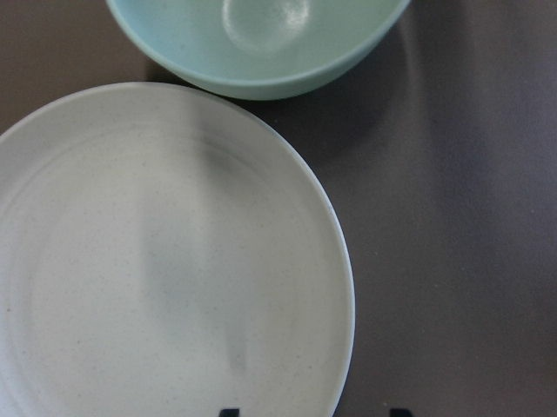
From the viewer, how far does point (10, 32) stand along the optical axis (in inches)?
9.10

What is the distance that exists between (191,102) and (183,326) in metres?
0.109

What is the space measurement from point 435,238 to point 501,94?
8.0cm

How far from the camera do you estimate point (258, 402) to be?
186 mm

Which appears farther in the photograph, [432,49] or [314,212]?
[432,49]

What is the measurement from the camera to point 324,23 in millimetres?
203

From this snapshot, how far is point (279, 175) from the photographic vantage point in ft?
0.640

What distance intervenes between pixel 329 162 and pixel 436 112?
2.33 inches

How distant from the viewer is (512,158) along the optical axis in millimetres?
196

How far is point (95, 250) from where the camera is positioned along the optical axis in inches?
8.21

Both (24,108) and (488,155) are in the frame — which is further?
(24,108)

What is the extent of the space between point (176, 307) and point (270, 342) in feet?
0.163

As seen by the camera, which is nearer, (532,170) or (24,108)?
(532,170)

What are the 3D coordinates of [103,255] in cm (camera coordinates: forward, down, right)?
(20.8, 2.5, -9.1)

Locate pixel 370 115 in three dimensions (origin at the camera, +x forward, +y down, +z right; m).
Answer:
(0.205, -0.047, 0.046)

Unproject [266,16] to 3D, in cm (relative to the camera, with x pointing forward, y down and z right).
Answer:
(21.0, -10.0, -0.7)

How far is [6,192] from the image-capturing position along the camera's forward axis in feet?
0.658

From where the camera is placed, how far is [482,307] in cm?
18.8

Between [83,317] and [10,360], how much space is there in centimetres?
3.9

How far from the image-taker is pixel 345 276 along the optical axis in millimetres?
176

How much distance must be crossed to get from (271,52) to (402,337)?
15.5cm
